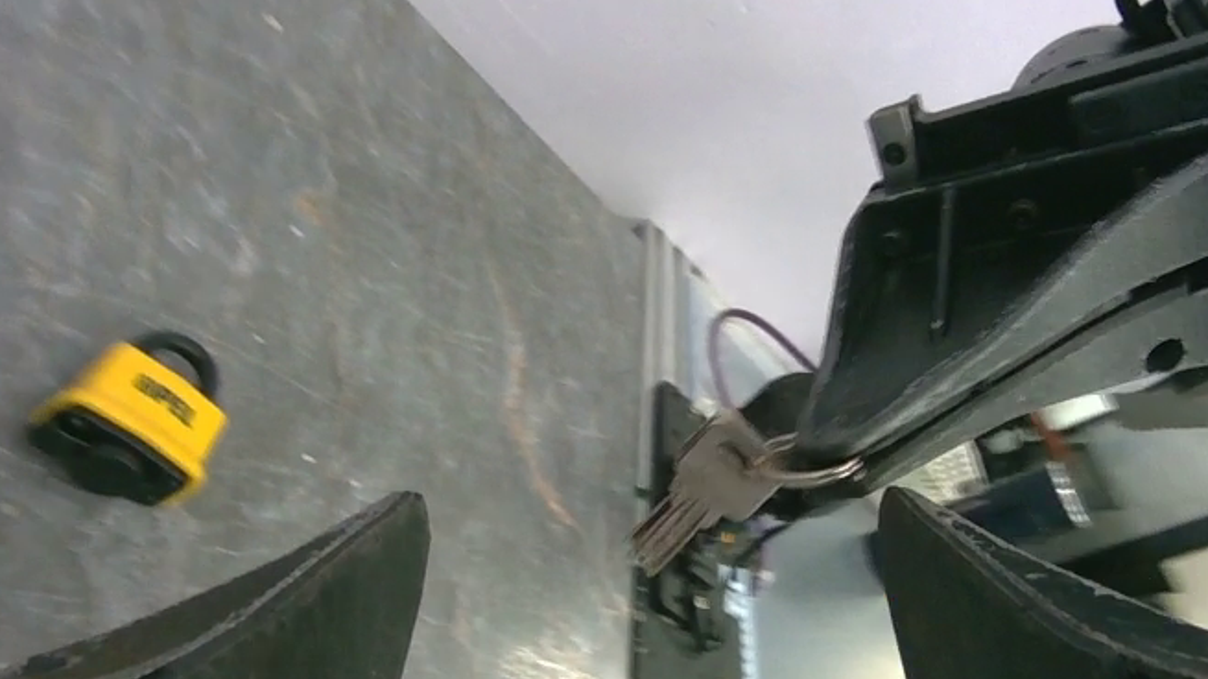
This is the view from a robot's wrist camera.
Is the yellow-and-black padlock's width under 5 inches?
Yep.
How far does the small key at pixel <720, 489> sit from the yellow-and-black padlock at pixel <128, 428>, in inches? A rough figure will do. Leave out the unit.
8
